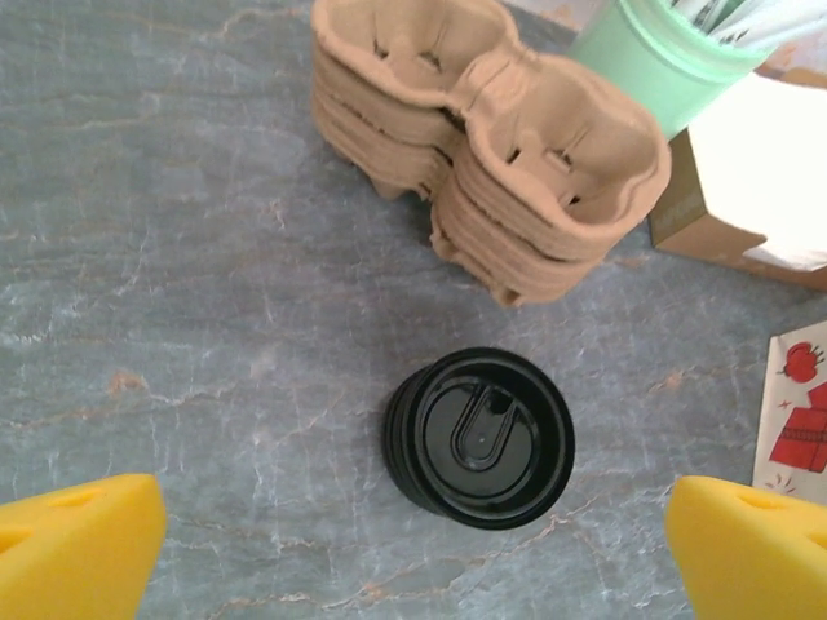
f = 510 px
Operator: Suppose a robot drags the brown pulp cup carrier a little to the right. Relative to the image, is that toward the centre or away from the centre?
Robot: away from the centre
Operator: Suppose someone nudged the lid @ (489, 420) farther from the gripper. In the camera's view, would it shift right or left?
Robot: right
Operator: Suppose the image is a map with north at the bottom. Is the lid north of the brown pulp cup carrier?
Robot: yes
